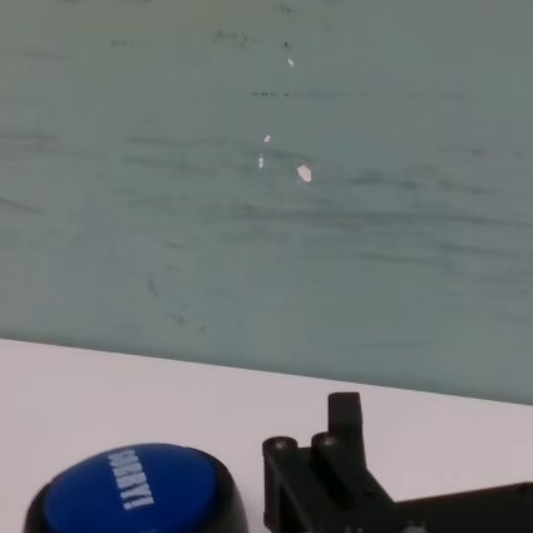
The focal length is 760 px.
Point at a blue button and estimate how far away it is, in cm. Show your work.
Position in the image: (131, 502)
Opposite edges: (46, 518), (214, 484)
Apparent span = √((214 - 46)² + (518 - 484)²) = 171 px
Real span ≈ 6.2 cm
Depth = focal length × real span / apparent span = 760 × 6.2 / 171 = 27.6 cm
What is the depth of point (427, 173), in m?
0.396
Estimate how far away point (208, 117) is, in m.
0.427
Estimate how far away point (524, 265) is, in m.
0.396
